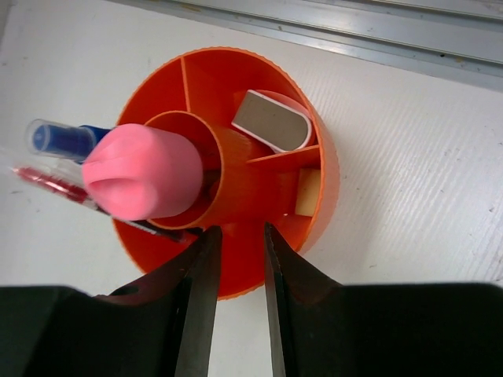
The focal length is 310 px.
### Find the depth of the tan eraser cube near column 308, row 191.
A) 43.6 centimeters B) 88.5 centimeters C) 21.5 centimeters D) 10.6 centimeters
C) 21.5 centimeters

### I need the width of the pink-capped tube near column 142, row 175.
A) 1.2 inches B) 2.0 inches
B) 2.0 inches

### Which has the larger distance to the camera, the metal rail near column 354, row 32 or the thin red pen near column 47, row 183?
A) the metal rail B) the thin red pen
A) the metal rail

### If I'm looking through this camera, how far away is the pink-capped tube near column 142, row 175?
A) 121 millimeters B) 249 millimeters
A) 121 millimeters

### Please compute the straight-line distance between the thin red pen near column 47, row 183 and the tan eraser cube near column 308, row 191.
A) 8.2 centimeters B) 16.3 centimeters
B) 16.3 centimeters

